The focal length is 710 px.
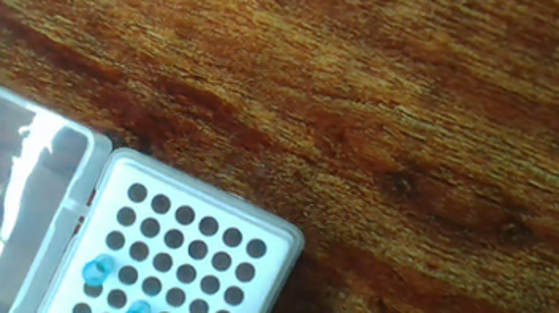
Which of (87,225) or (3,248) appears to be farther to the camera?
(3,248)

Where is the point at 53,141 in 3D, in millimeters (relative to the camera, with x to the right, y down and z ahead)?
(-108, -7, 335)

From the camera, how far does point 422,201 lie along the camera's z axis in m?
0.348

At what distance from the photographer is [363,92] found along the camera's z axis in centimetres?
34.5

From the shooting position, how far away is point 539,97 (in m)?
0.350

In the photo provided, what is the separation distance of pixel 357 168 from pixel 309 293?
64mm

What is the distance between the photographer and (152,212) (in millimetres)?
283

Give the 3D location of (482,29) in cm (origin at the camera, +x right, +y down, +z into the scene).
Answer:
(9.5, -6.0, 34.7)

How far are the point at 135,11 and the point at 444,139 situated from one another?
15.9cm

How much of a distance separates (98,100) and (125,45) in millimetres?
29

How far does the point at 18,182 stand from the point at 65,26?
0.257 ft

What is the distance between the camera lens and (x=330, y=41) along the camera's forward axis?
343mm

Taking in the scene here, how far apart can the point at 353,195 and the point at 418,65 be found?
69 mm

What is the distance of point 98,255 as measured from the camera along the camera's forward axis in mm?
281

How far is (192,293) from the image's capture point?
0.285m

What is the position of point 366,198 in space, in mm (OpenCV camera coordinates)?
(41, 20, 346)

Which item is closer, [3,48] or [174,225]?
[174,225]

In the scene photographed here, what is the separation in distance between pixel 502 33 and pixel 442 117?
1.88 inches

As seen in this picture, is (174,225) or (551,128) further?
(551,128)

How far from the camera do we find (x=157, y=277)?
284 millimetres

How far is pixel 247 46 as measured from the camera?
0.340m
